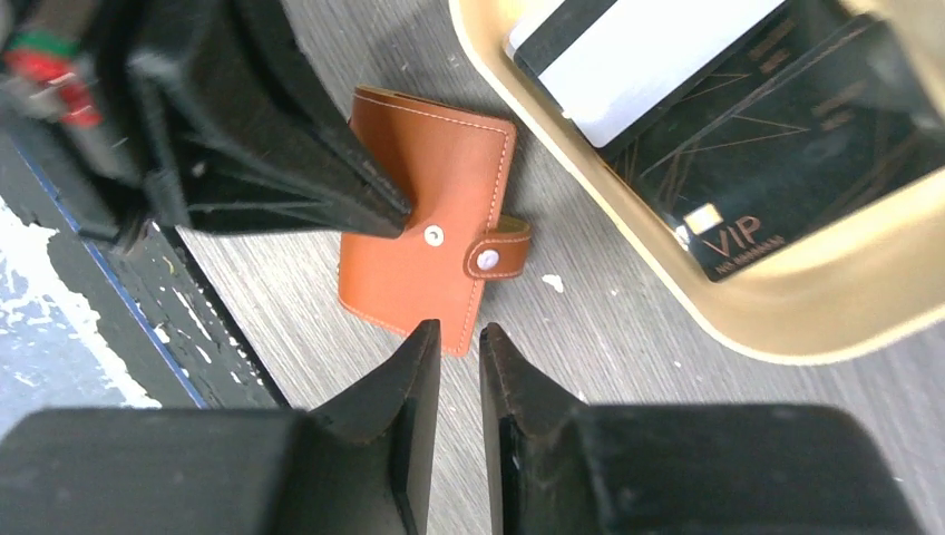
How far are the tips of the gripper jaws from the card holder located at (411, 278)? 0.070 m
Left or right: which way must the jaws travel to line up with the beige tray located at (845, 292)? right
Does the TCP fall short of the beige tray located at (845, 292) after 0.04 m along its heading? no
